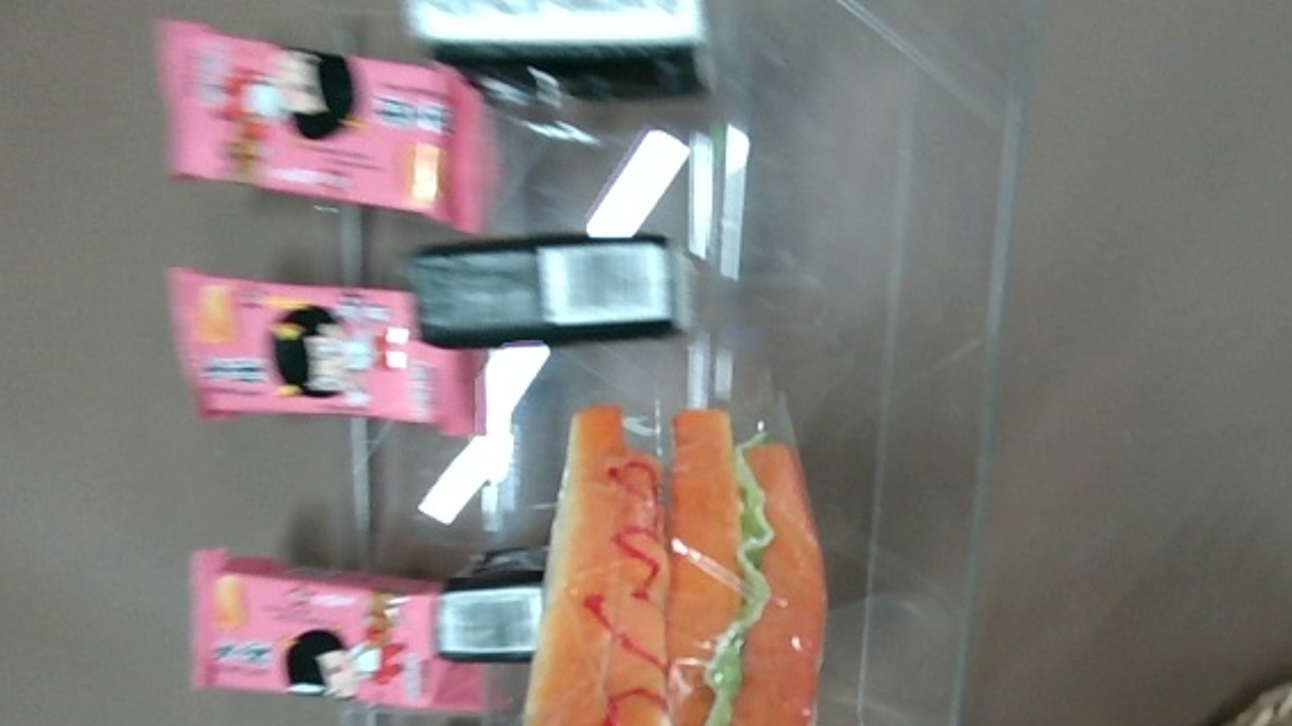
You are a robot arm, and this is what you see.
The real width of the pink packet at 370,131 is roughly 5 cm.
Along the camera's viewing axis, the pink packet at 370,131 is 31 cm out.
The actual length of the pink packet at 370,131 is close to 12 cm.
